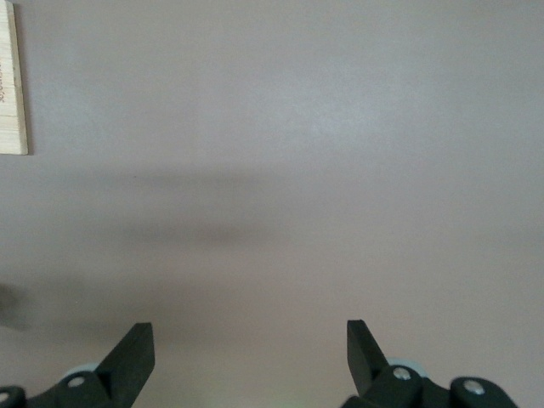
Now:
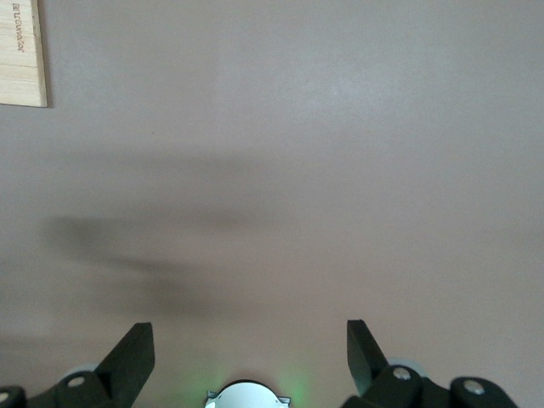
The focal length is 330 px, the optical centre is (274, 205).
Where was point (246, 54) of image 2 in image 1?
[225, 97]
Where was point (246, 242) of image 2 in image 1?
[233, 282]
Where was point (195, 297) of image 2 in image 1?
[182, 340]
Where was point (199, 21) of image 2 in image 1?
[178, 66]
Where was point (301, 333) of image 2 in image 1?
[294, 374]
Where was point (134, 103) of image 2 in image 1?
[116, 147]
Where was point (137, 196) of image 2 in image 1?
[120, 240]
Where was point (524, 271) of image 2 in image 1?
[518, 301]
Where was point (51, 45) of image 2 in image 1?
[32, 94]
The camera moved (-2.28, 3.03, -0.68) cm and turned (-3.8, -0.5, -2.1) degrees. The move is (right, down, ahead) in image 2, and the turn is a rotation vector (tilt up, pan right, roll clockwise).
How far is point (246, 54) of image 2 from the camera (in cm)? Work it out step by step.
In image 1: (225, 97)
Lens distortion: small
Corrected for the turn = (225, 97) rotated by (3.8, 0.5, 2.1) degrees = (231, 71)
Disparity in y = 71 - 54 = 17 px
Pixels from centre = 71 - 205 = -134 px
Depth = (focal length * move down - pixels from centre * move ahead) / disparity = (330 * 3.03 - (-134) * (-0.68)) / 17 = (999.9 - 91.12) / 17 = 908.78 / 17 = 53.5 cm
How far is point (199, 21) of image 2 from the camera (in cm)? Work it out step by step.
In image 1: (178, 66)
Lens distortion: small
Corrected for the turn = (178, 66) rotated by (3.8, 0.5, 2.1) degrees = (184, 36)
Disparity in x = 184 - 199 = -15 px
Pixels from centre = 184 - 274 = -90 px
Depth = (focal length * move right - pixels from centre * move ahead) / disparity = (330 * (-2.28) - (-90) * (-0.68)) / (-15) = (-752.4 - 61.2) / (-15) = -813.6 / (-15) = 54.2 cm
